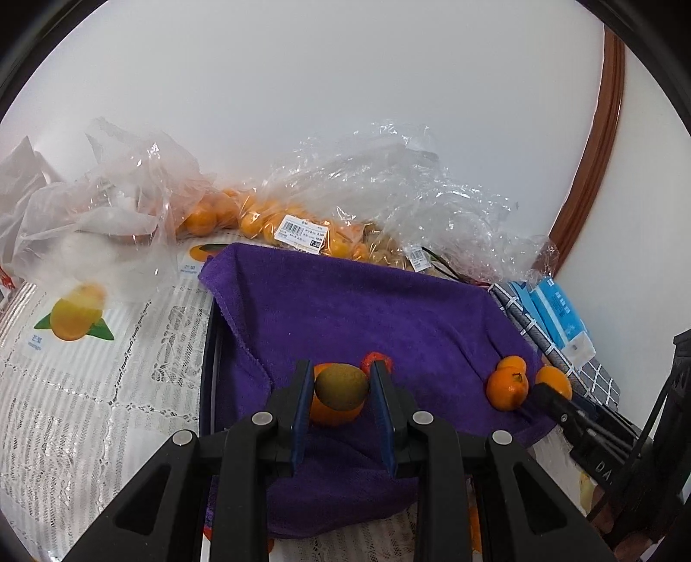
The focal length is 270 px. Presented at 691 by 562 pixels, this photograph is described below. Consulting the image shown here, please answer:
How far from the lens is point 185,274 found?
0.721 ft

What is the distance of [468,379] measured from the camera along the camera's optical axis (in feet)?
0.752

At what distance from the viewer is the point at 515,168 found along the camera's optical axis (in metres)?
0.411

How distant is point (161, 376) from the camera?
140 mm

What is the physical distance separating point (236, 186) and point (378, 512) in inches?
15.15

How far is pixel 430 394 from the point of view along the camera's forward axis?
0.202 m

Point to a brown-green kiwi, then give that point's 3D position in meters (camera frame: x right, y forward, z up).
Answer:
(340, 387), at (0.000, 0.117, -0.039)

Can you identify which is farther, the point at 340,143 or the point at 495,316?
the point at 340,143

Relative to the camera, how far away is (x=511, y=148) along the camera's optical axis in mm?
382

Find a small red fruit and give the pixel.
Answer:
(377, 356)

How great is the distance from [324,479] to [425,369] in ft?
0.470

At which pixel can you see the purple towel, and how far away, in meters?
(367, 311), 0.263 meters

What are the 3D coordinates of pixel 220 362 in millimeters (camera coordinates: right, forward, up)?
(-77, 153, -40)

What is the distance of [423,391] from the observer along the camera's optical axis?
20.2cm

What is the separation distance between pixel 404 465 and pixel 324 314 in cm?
18.1

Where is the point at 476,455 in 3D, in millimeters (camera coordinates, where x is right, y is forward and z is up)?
(40, 62, -46)

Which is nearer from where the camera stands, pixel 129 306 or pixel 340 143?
pixel 129 306

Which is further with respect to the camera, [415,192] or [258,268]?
[415,192]

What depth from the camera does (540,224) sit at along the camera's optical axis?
0.510m

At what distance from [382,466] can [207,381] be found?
0.113 m
